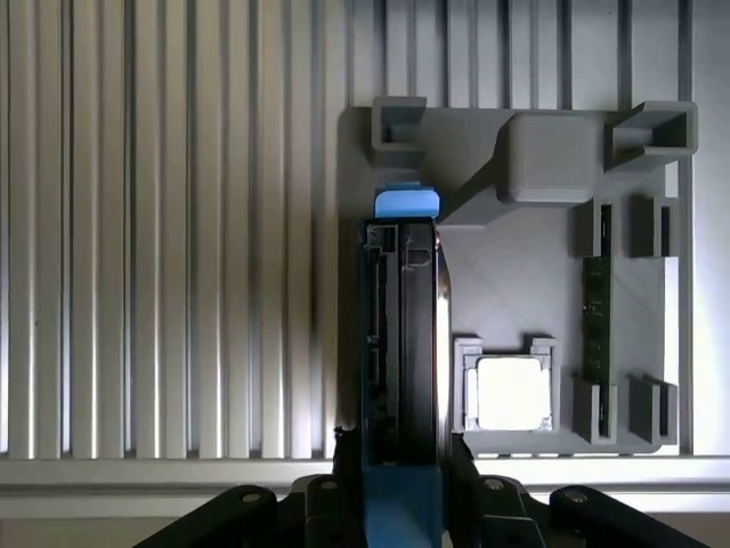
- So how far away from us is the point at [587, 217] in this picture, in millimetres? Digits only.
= 262
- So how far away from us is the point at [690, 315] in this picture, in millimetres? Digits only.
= 285
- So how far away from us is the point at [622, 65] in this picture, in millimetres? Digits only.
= 285
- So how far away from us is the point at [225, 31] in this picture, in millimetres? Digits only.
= 283
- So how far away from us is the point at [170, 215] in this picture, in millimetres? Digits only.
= 284
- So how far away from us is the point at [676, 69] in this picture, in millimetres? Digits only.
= 284
